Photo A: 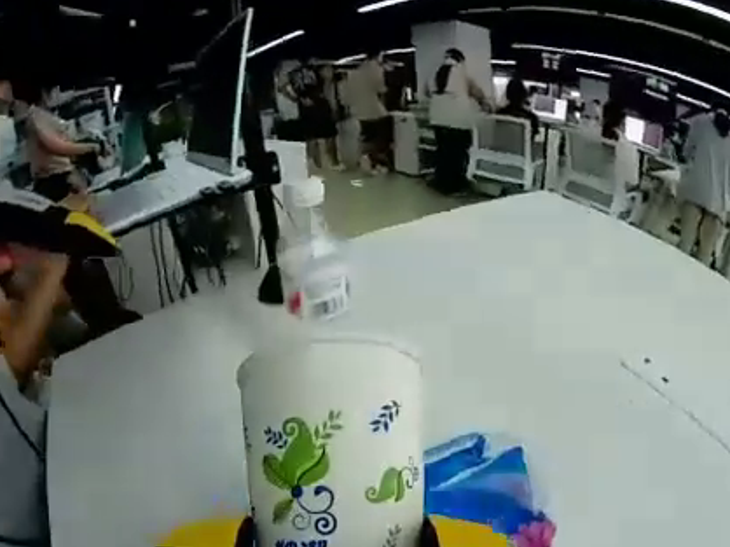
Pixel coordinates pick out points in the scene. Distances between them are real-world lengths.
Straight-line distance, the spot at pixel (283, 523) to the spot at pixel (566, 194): 283.7 cm.
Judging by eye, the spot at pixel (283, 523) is 7.7 cm from the camera.
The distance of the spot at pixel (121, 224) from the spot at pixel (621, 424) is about 58.4 cm.
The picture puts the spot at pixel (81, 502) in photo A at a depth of 18.9 cm.
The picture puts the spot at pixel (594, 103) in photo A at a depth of 262.2 cm.
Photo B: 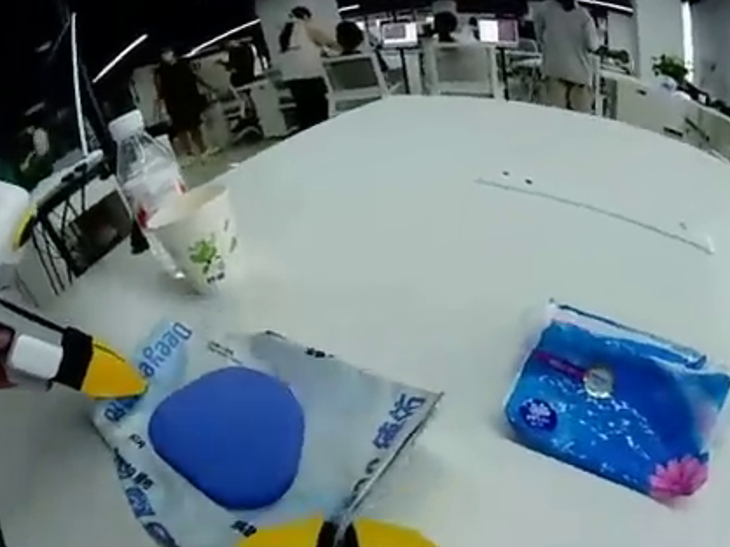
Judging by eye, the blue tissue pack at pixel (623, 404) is 15.8 cm from the camera.
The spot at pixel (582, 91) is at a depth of 209.2 cm.
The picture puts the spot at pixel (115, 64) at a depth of 355.9 cm.
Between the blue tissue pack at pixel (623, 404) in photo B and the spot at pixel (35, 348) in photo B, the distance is 32.7 cm.
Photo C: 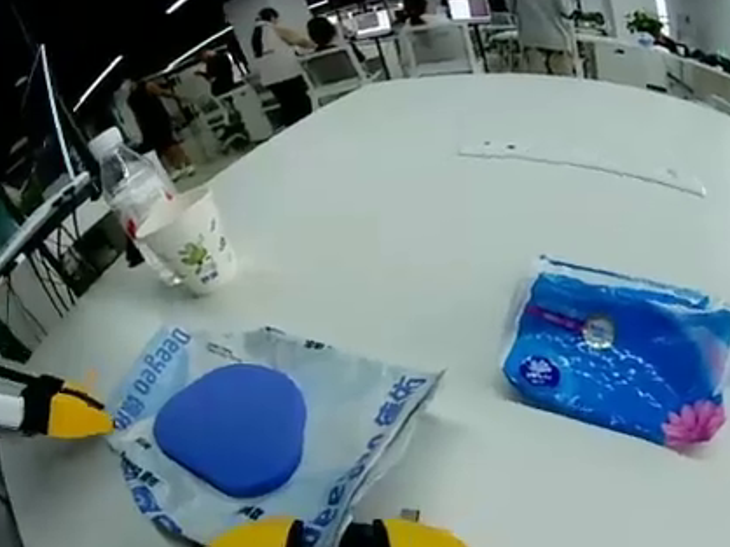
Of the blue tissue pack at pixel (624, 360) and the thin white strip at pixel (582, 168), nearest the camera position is the blue tissue pack.
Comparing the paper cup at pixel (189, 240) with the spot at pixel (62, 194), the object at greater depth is the spot at pixel (62, 194).
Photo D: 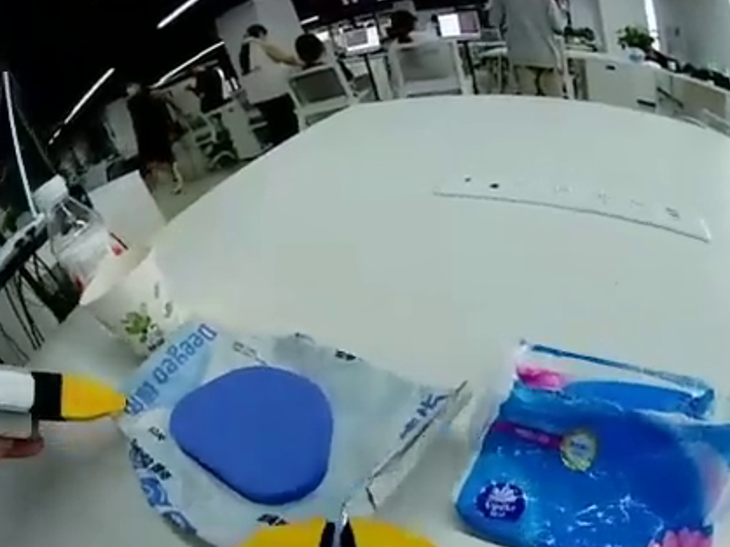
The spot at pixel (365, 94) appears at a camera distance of 275.8 cm.
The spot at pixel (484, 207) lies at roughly 34.2 cm from the camera.
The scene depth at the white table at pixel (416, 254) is 30.1 cm.
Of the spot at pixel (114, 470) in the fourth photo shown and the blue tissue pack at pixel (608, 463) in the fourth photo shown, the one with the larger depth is the spot at pixel (114, 470) in the fourth photo shown.
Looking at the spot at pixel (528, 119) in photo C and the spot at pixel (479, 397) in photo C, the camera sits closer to the spot at pixel (479, 397) in photo C.
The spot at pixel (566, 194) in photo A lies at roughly 238.8 cm from the camera.
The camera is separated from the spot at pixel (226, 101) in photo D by 357.1 cm.
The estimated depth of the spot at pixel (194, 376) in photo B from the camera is 21.9 cm.
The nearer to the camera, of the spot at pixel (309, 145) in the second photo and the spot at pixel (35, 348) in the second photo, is the spot at pixel (35, 348) in the second photo.
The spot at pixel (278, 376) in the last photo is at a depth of 18.8 cm.
